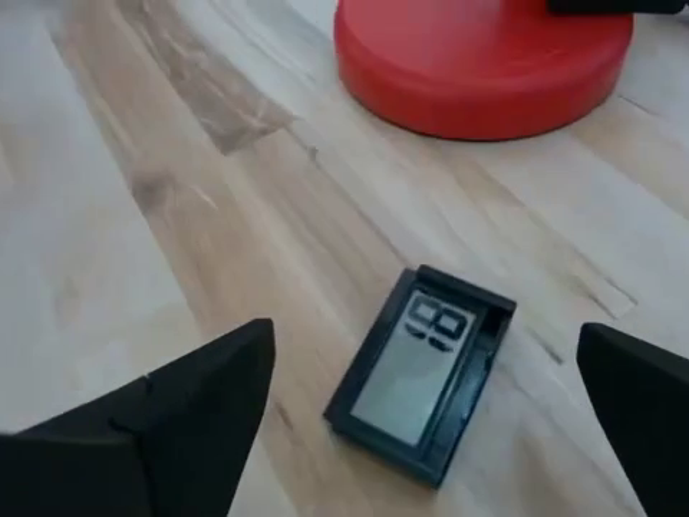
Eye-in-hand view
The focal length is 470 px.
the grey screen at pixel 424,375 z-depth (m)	0.14
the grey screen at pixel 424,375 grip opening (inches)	1
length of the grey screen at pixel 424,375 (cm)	4
